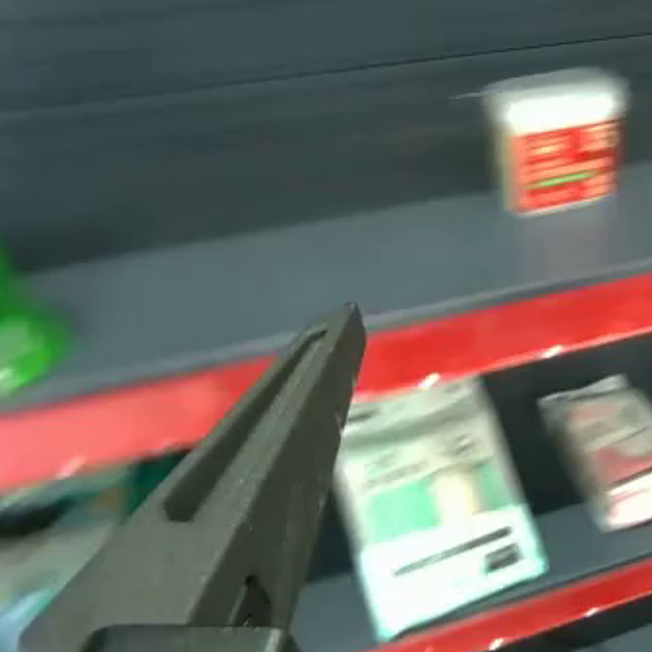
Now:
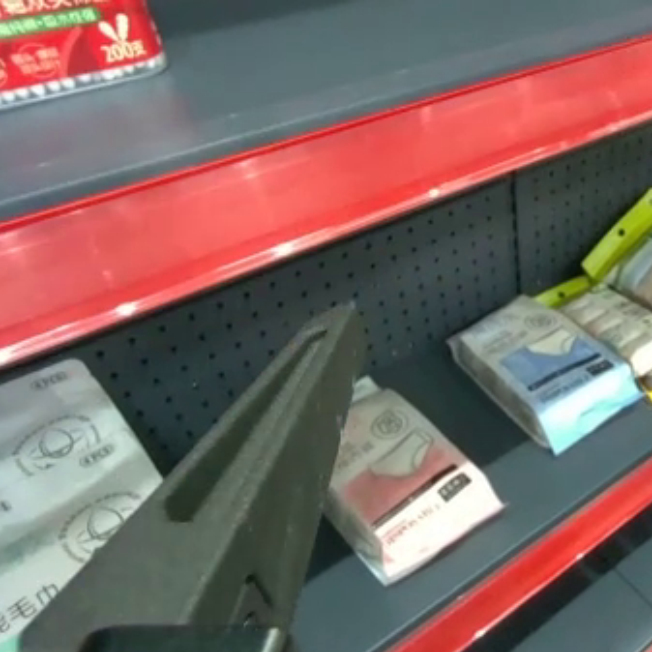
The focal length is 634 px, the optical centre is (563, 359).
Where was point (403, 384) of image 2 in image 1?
[638, 386]
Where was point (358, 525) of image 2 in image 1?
[597, 484]
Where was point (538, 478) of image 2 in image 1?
out of view
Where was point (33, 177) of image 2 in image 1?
[567, 271]
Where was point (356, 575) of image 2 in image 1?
[585, 518]
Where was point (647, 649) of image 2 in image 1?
out of view
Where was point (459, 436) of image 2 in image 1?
out of view
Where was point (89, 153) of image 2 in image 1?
[589, 261]
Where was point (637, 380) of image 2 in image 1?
out of view
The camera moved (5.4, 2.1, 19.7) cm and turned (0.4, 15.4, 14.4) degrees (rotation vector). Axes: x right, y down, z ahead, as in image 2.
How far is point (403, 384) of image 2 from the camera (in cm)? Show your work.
In image 1: (638, 386)
Lens distortion: small
With the camera's turn undone = (638, 386) rotated by (-0.4, -15.4, -14.4) degrees = (473, 392)
Disparity in x = 473 − 403 = 70 px
Pixels from centre = 473 − 563 = -90 px
Depth = (focal length × move right − pixels from centre × move ahead) / disparity = (634 × 5.4 − (-90) × 19.7) / 70 = (3423.6 − (-1773)) / 70 = 5196.6 / 70 = 74.2 cm
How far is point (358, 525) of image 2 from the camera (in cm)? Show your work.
In image 1: (597, 484)
Lens distortion: small
With the camera's turn undone = (597, 484) rotated by (-0.4, -15.4, -14.4) degrees = (458, 500)
Disparity in x = 458 − 358 = 100 px
Pixels from centre = 458 − 563 = -105 px
Depth = (focal length × move right − pixels from centre × move ahead) / disparity = (634 × 5.4 − (-105) × 19.7) / 100 = (3423.6 − (-2068.5)) / 100 = 5492.1 / 100 = 54.9 cm
